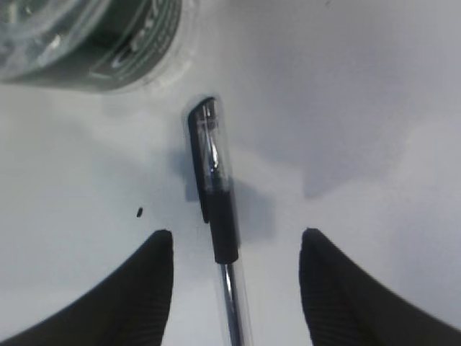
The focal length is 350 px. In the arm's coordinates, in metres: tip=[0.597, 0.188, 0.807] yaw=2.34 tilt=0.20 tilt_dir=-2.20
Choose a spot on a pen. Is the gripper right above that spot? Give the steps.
Pen: pixel (210, 155)
Spot straight below the gripper: (238, 229)
Gap right in the picture ≈ -0.012 m
Gap up in the picture ≈ 0.031 m
Picture right, in the arm's axes = (cos(yaw), sin(yaw)) = (cos(2.34), sin(2.34)) = (-0.696, 0.718)
Picture up, in the arm's axes = (-sin(yaw), cos(yaw)) = (-0.718, -0.696)
Move = gap right × picture right + gap up × picture up = -0.012 × (-0.696, 0.718) + 0.031 × (-0.718, -0.696) = (-0.014, -0.030) m
Goal = tip + move = (0.597, 0.188) + (-0.014, -0.030) = (0.583, 0.158) m
Length of the move = √((-0.014)² + (-0.030)²) = 0.033 m
Lined up (within 0.02 m)? 0.033 ≥ 0.02, so no
